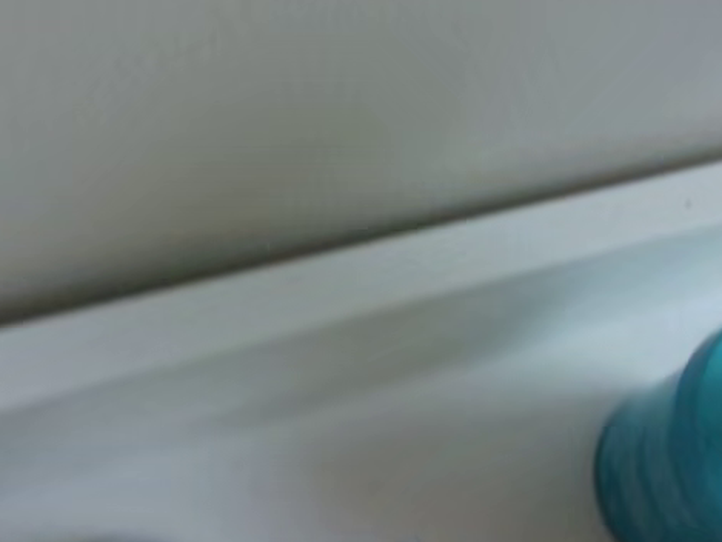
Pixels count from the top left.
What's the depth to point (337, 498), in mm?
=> 267 mm
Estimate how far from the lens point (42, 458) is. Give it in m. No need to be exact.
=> 0.24 m
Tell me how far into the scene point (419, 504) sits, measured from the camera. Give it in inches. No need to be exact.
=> 11 in
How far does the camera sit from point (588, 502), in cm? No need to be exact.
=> 28 cm
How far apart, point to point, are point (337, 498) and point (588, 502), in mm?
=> 79 mm
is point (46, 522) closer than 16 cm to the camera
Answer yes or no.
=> No
